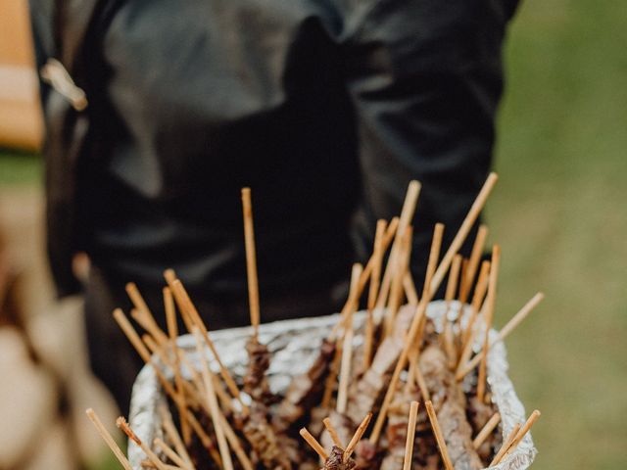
1. farther from camera: pixel (398, 5) than the wooden skewer seen at (428, 299)?
yes
2. Report the depth value at the meat chunk on stick seen at (379, 367).
Roughly 62.9 cm from the viewpoint.
3. Would you say pixel (421, 48) lies more than 53 cm from where the camera is?
yes
4. Has pixel (449, 25) got more than 100 cm of space between it and the camera?
no
5. does pixel (489, 23) exceed 170 cm in distance from the camera
no
6. How far is pixel (449, 25) to the meat chunk on stick seen at (379, 367)?
approx 25.3 cm
